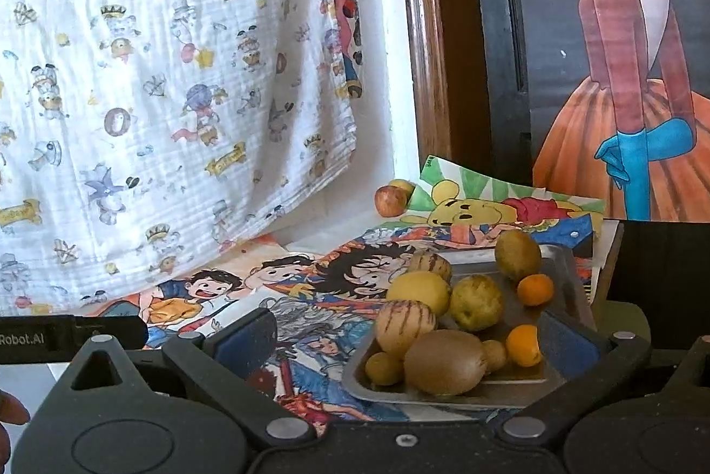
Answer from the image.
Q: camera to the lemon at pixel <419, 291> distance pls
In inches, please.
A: Roughly 14.3 inches
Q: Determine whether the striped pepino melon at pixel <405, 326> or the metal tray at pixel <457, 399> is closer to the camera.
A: The metal tray
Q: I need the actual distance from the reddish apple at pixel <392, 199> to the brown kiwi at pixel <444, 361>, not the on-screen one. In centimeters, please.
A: Roughly 51.4 centimeters
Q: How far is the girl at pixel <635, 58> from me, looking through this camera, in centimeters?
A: Roughly 76.4 centimeters
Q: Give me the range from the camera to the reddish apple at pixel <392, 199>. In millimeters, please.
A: Roughly 757 millimeters
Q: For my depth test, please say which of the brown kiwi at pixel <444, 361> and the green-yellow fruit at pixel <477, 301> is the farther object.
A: The green-yellow fruit
